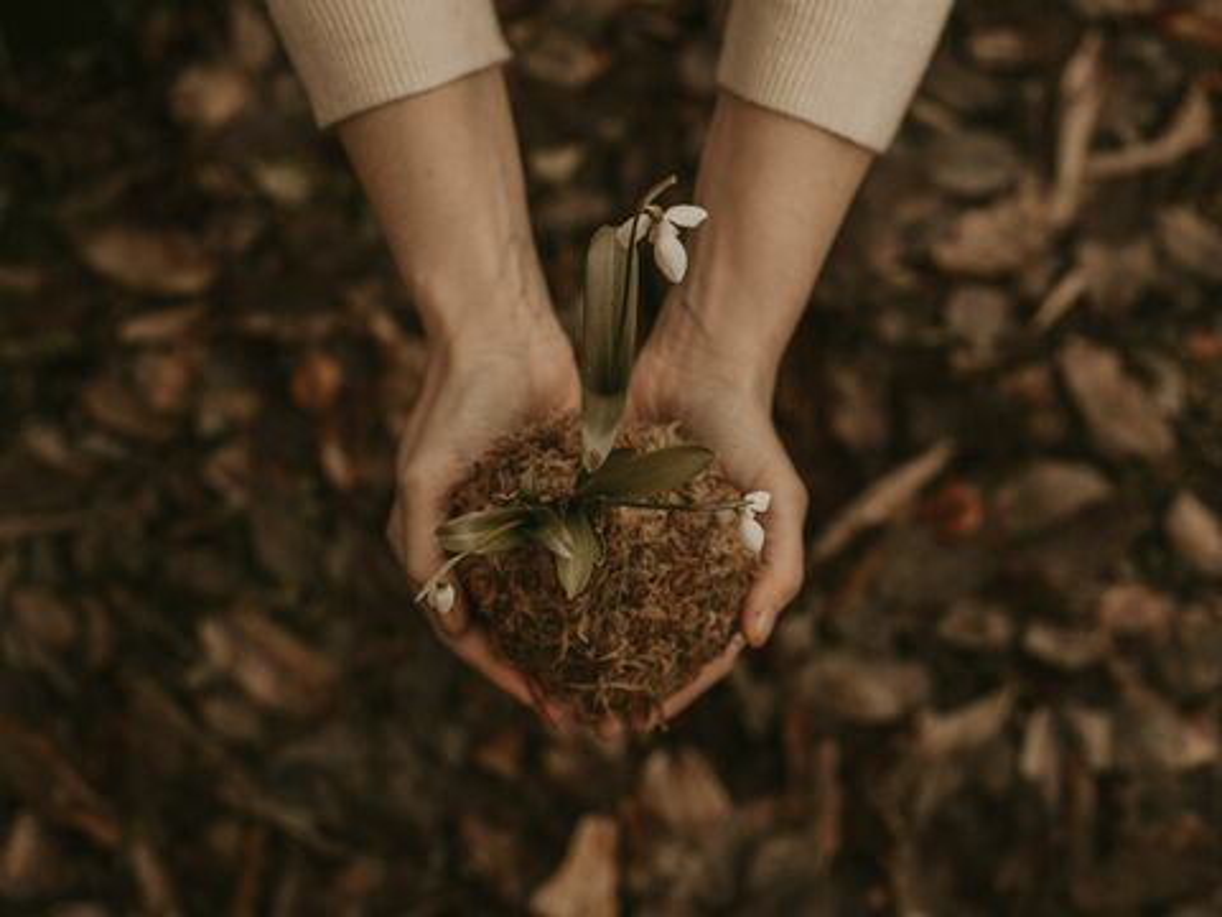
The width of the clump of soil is 11 cm.
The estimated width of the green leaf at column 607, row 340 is 2 cm.
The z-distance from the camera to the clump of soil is 70 cm.
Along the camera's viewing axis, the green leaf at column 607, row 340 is 65 cm out.
